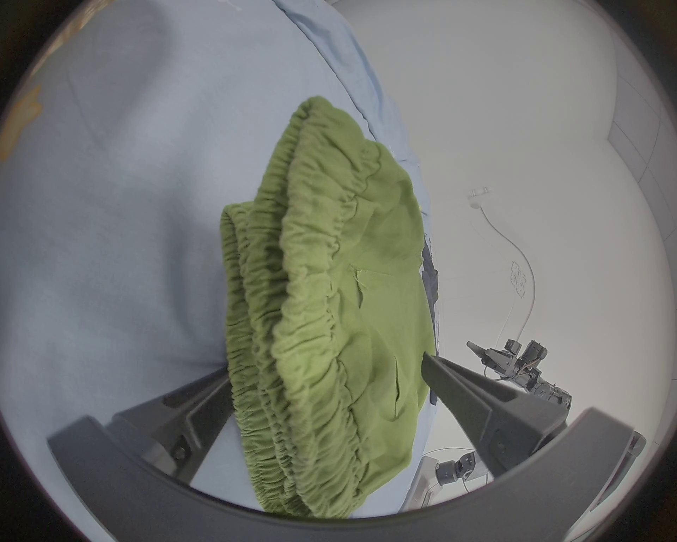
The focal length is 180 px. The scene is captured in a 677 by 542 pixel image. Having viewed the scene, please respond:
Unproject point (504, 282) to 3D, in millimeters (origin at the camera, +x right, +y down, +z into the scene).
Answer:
(1008, 70, 866)

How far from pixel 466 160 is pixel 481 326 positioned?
1369 mm

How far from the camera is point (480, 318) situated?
2.947 feet

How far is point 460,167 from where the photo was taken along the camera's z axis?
4.098ft

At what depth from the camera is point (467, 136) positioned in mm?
1156

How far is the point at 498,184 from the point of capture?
1.03m

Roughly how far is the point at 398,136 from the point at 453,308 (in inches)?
39.34

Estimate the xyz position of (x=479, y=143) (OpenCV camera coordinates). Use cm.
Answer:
(128.2, -116.0, 117.6)

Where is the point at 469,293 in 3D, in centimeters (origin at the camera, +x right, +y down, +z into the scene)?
(81.3, 13.7, 97.5)

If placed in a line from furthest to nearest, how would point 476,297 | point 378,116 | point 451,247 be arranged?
point 451,247
point 476,297
point 378,116

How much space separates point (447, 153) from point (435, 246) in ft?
3.23

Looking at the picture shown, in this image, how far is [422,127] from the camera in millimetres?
1195

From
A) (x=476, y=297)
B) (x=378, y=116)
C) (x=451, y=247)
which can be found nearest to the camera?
(x=378, y=116)

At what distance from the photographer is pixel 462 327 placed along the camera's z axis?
94.0 centimetres

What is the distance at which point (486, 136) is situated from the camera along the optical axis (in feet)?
3.58

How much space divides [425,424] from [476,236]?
114.6cm

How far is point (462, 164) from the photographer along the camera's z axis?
124.4 cm

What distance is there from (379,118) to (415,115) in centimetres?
121.9

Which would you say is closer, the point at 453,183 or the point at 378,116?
the point at 378,116

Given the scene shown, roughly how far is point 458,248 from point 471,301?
1.213 ft

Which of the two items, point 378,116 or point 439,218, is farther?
point 439,218

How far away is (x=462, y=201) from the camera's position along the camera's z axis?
1.16m
